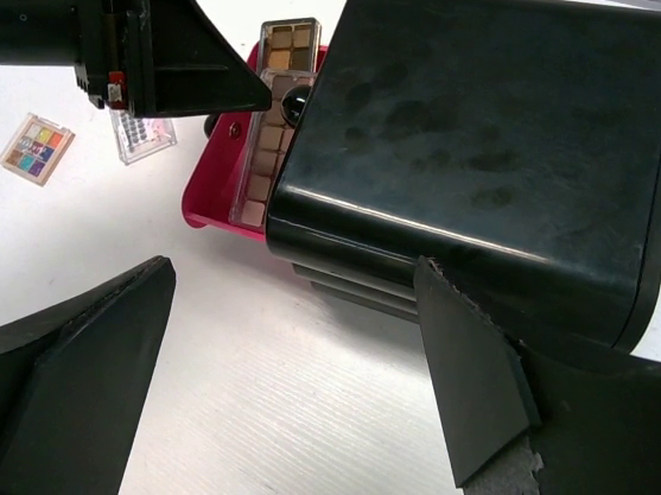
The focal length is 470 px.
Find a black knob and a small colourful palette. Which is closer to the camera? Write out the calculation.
Black knob: at (291, 100), depth ≈ 30.4 cm
Small colourful palette: at (40, 144), depth ≈ 54.5 cm
Depths: 30.4 < 54.5
Closer: black knob
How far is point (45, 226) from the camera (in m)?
0.507
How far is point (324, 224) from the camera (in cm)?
24.7
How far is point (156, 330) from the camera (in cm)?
13.6
